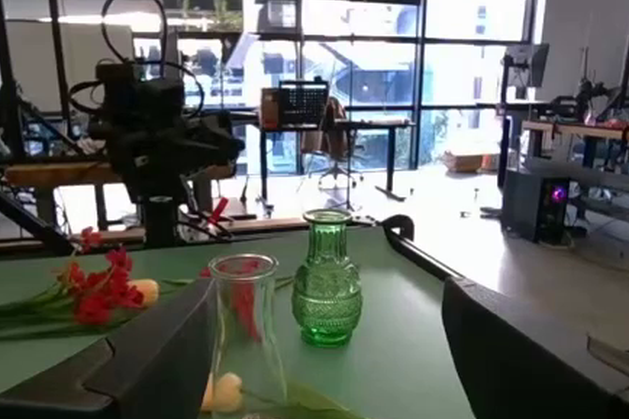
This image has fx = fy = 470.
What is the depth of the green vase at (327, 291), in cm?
46.7
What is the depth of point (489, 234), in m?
3.614
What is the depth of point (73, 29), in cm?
240.0
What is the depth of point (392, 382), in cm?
41.3
